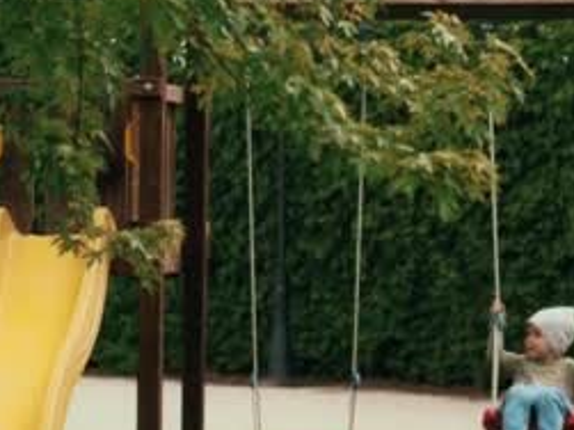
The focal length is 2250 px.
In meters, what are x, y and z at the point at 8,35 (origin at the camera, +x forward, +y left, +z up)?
(6.31, 0.78, 0.50)

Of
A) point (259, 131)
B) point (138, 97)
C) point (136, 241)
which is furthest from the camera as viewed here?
point (259, 131)

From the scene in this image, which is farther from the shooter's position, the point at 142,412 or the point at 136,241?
the point at 142,412

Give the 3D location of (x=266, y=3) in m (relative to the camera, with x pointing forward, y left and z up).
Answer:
(6.31, 0.06, 0.59)

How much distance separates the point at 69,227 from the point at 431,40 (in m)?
1.33

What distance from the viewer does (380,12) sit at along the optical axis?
29.4 feet

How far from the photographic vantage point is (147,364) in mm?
9413

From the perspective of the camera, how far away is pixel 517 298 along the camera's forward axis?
55.4 ft

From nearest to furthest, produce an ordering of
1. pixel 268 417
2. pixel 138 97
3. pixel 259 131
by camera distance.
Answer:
pixel 138 97
pixel 268 417
pixel 259 131

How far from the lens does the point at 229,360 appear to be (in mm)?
19534

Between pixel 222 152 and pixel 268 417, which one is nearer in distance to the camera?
pixel 268 417

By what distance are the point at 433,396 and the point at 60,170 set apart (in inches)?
437

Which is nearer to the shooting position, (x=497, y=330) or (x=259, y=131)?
(x=497, y=330)

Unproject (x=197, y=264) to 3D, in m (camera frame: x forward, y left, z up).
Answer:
(9.83, 0.39, -0.21)

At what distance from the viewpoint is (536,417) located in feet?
34.6

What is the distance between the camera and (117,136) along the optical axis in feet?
31.1

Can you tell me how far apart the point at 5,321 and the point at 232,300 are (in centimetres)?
1019

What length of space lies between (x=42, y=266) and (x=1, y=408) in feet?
2.84

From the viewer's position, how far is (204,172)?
9.86m

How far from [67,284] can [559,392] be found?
260cm

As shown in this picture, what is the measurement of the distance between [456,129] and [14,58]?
1383 millimetres

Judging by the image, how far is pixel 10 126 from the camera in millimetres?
6732

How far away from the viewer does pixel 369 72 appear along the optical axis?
6.77m
